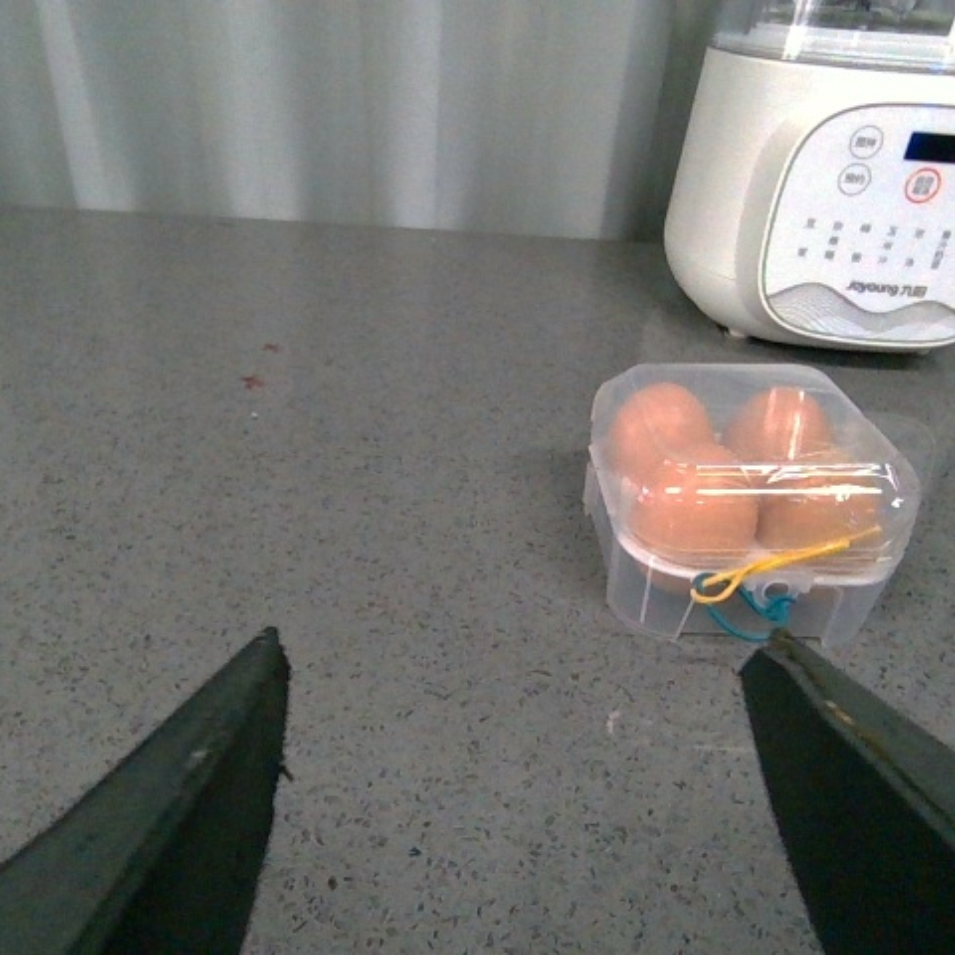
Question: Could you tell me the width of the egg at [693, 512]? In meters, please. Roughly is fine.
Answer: 0.04 meters

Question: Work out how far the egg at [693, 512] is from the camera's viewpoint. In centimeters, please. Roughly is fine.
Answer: 26 centimeters

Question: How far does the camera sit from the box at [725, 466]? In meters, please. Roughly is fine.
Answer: 0.26 meters

